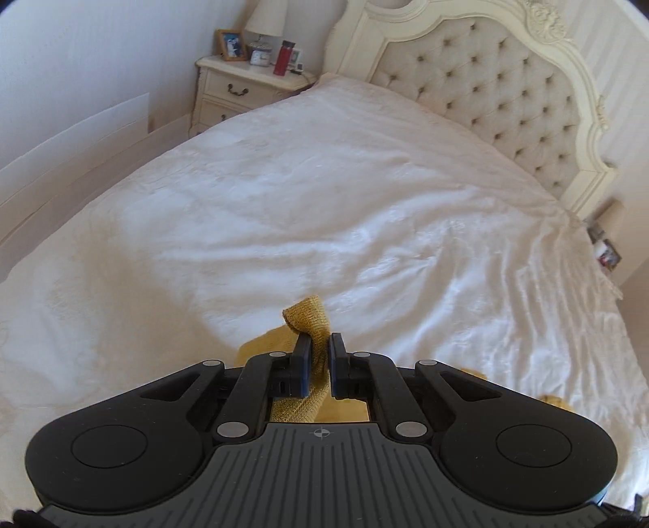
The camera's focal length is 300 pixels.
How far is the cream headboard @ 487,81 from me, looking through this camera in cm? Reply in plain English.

The cream headboard @ 487,81 has a depth from the camera of 111.2 cm.

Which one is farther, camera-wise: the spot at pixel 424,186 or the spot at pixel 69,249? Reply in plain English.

From the camera's viewpoint, the farther of the spot at pixel 424,186 and the spot at pixel 69,249 is the spot at pixel 424,186.

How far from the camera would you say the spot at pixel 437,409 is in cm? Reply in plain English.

The range from the camera to the spot at pixel 437,409 is 7.2 cm.

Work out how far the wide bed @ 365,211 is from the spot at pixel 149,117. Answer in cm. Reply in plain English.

The distance from the wide bed @ 365,211 to the spot at pixel 149,117 is 116.3 cm.

